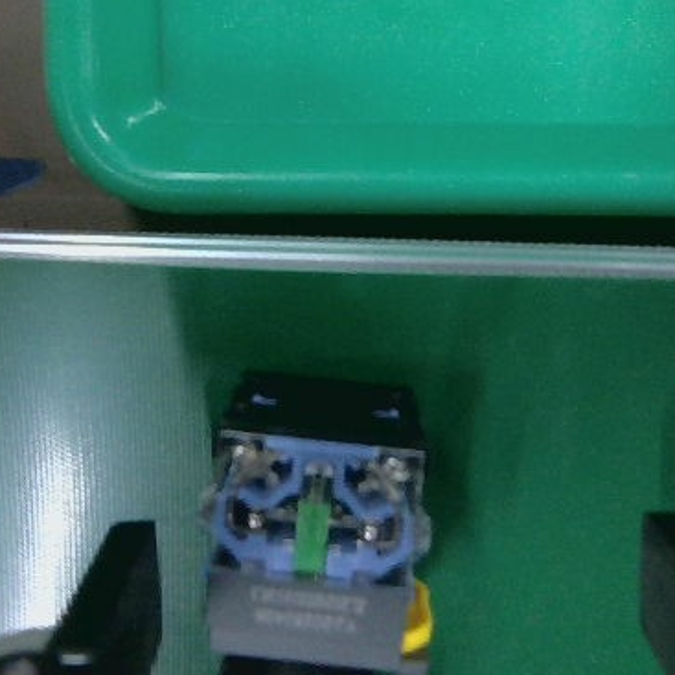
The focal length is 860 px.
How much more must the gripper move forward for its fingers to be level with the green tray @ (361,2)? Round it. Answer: 7 cm
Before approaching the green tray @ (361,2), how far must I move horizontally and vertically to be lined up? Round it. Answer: left 0 cm; up 11 cm
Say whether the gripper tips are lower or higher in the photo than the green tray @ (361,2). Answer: lower
